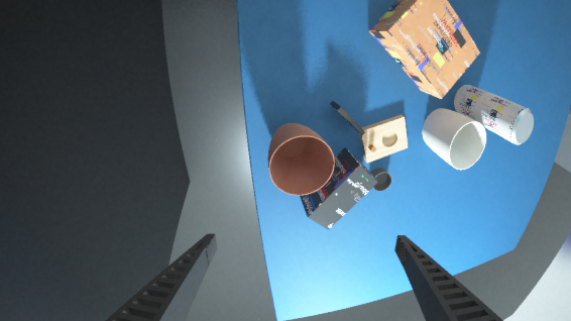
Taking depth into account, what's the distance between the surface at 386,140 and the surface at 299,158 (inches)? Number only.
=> 5
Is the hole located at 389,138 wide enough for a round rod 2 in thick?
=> No
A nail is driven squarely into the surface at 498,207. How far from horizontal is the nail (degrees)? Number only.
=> 90
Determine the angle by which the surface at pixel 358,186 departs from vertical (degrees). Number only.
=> 90
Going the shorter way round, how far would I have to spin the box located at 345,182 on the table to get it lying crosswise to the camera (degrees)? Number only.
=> 49
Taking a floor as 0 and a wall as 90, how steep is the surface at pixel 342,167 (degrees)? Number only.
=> 90
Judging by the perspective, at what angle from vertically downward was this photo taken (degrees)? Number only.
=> 27
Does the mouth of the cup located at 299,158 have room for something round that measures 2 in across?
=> Yes
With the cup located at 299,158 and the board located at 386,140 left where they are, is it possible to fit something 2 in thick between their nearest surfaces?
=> Yes
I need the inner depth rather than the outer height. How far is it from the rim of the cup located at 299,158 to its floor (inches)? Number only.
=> 3
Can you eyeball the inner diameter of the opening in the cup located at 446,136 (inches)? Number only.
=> 3
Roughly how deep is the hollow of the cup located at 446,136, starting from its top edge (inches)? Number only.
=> 3
